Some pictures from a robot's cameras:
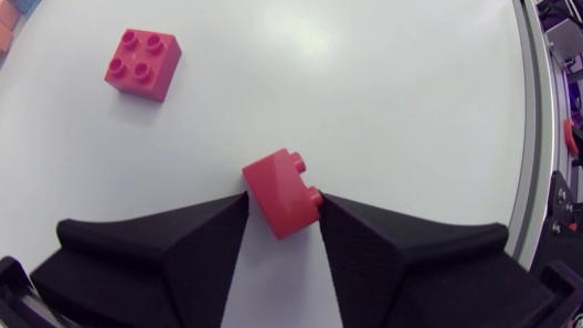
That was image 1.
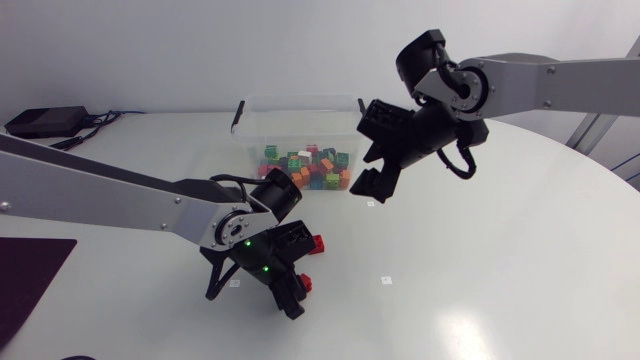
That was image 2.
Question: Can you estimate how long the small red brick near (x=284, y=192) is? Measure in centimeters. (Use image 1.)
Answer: about 3.2 cm

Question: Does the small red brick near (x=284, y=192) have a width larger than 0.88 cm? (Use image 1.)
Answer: yes

